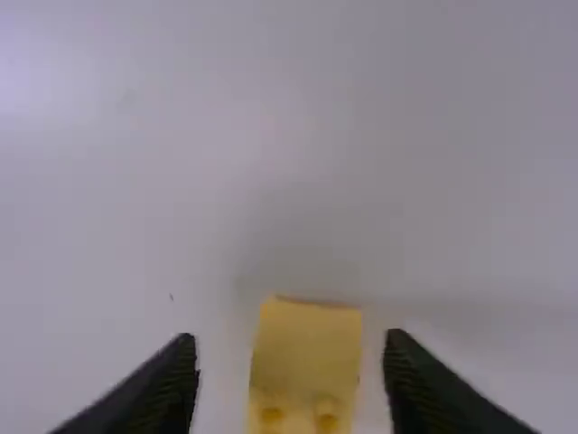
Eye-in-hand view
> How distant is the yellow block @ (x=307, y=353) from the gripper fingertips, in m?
0.005
